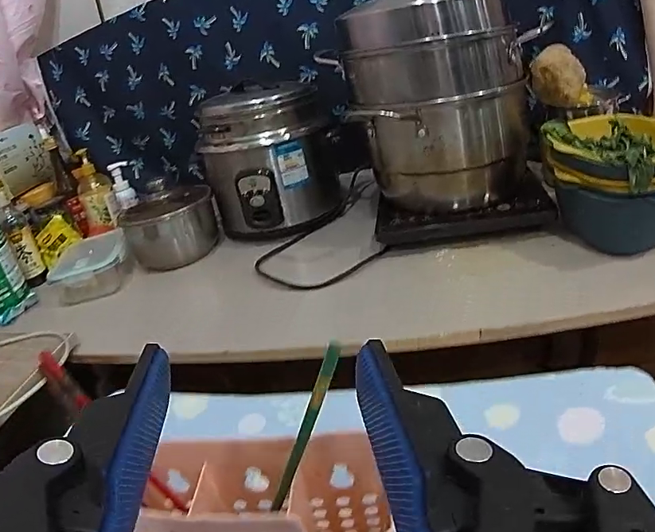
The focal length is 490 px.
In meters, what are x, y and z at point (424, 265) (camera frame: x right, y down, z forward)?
(0.139, 0.000, 0.699)

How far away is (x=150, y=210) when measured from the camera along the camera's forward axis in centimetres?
84.0

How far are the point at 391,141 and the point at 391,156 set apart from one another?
0.072 feet

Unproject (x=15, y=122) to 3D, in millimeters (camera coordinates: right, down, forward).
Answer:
(-787, -363, 1036)

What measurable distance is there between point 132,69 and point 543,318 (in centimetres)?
102.6

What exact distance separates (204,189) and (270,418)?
19.98 inches

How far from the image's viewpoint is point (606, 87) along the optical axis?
0.788 metres

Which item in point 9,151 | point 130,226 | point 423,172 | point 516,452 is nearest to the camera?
point 516,452

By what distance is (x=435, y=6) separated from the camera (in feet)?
1.885

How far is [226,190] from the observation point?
0.850 meters

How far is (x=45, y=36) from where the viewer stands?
1.067 meters

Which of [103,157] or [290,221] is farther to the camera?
[103,157]

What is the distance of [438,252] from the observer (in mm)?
721

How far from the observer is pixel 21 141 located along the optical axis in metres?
1.030

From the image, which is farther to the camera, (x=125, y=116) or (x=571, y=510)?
(x=125, y=116)

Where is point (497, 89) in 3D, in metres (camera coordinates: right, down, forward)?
(0.241, -0.238, 0.626)

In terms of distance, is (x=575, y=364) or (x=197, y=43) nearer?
(x=575, y=364)

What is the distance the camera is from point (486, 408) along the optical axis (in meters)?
0.465

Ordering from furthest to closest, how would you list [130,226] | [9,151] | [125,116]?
[125,116], [9,151], [130,226]

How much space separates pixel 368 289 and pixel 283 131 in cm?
32.0

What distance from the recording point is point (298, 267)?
770 mm

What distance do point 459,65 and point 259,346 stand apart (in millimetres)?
449

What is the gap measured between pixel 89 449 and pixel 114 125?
1.240 meters
